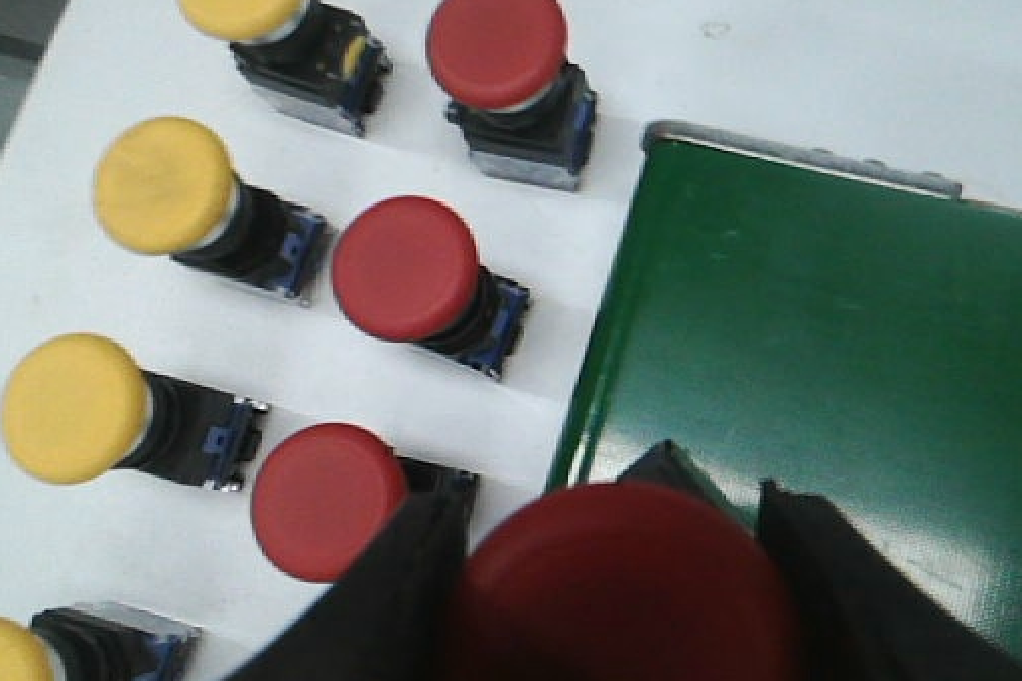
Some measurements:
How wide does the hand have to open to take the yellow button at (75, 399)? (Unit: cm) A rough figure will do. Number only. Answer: 4
